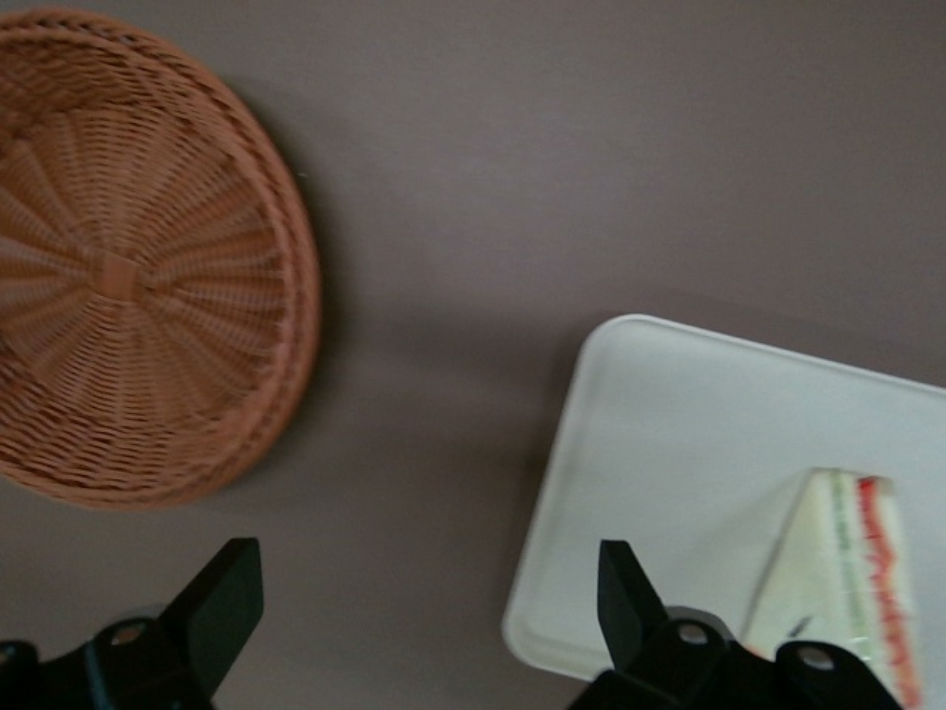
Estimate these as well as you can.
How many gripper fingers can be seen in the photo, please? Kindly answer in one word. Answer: Two
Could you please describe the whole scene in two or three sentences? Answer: A round, brown woven basket sits empty on a plain greyish-brown surface at the left. At the lower right is a white tray with rounded corners, holding a wedge-shaped item that looks like a sandwich with green and red layers. Two black gripper fingers reach in from the bottom edge.
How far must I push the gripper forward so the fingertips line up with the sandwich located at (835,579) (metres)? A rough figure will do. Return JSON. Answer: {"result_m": 0.17}
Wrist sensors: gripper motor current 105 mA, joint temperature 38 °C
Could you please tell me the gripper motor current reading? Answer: It is 105 mA.
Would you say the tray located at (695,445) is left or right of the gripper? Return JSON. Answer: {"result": "right"}
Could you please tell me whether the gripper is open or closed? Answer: The gripper is open.
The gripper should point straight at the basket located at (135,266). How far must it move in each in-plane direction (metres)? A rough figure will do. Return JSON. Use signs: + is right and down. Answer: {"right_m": -0.21, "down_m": -0.08}
